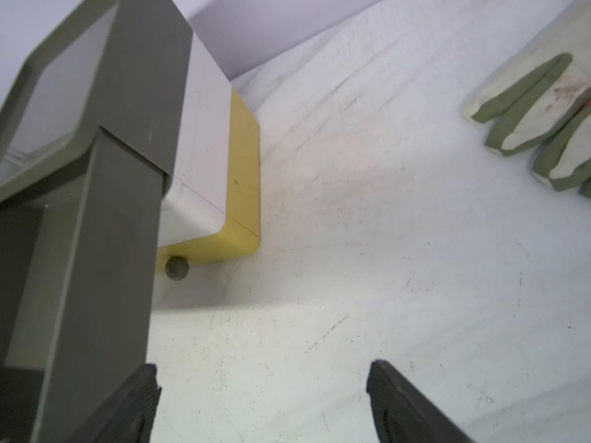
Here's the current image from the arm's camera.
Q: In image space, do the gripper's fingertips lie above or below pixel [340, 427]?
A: above
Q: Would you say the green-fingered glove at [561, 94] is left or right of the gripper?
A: right
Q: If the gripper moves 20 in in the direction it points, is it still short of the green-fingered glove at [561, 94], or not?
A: no
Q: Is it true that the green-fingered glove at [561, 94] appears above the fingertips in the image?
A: yes
